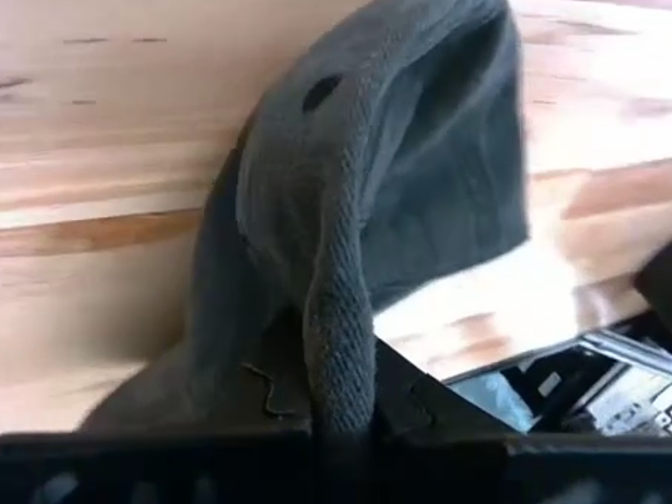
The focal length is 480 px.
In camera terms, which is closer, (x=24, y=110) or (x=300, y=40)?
(x=24, y=110)

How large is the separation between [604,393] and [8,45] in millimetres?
789

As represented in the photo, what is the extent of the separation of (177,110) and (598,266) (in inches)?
15.93

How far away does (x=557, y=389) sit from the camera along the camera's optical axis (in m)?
0.727

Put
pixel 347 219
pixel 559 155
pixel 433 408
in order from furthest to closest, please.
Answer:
pixel 559 155
pixel 347 219
pixel 433 408

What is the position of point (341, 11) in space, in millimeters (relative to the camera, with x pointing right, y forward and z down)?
(2, 164, -82)

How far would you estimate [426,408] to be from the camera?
66 millimetres

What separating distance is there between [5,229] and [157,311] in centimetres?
7.8

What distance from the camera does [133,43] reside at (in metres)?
0.138

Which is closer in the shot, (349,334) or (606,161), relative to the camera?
(349,334)

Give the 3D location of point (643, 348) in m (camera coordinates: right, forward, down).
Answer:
(0.333, 0.554, 0.105)

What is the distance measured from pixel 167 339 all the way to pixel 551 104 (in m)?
0.229

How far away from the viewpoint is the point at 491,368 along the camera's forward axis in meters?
0.505

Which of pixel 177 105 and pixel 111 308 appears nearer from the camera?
pixel 177 105

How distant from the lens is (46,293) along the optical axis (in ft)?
0.596

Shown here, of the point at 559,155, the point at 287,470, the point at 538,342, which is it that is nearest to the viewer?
the point at 287,470

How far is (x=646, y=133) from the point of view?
12.58 inches

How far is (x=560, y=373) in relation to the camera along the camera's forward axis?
0.715m

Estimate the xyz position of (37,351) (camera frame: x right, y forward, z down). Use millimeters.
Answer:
(-133, 199, 44)

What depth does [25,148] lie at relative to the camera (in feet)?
0.465

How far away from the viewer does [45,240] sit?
0.166 metres

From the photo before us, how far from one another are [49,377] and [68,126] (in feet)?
0.430

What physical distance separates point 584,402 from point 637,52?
1.938 feet
